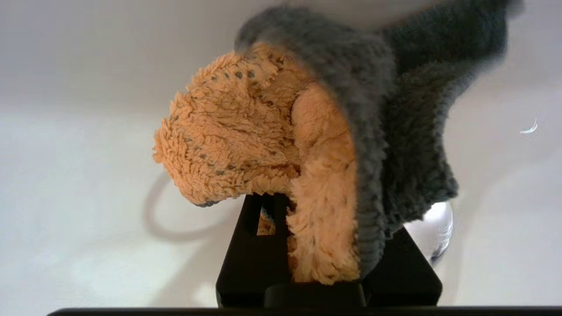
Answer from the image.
**Can you tell how far point column 180, row 266 is from the camera?**
about 7.1 inches

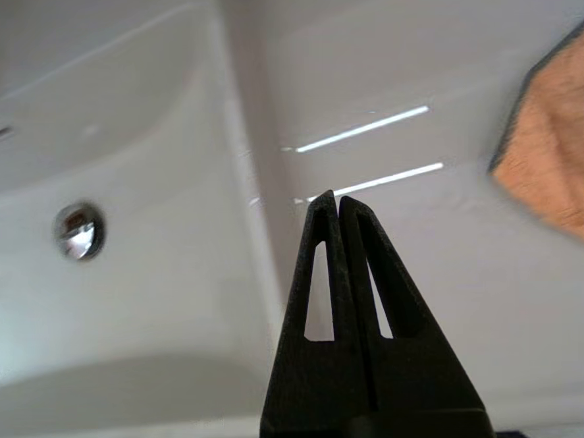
**Can you tell how far point column 252, row 354 is from the camera?**
about 15.6 inches

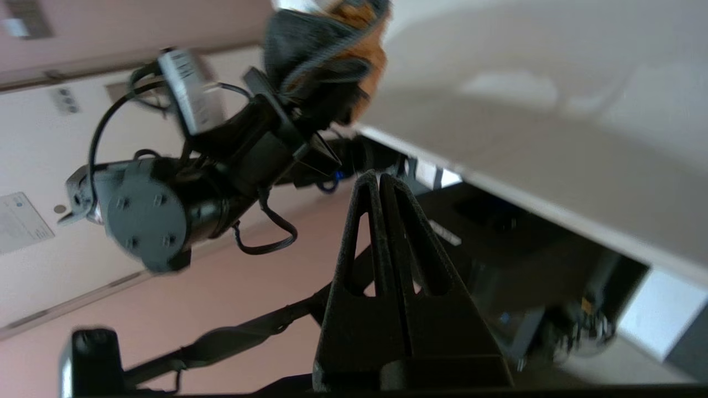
**Can you tell how far point column 618, row 156 is from the camera?**
about 12.7 inches

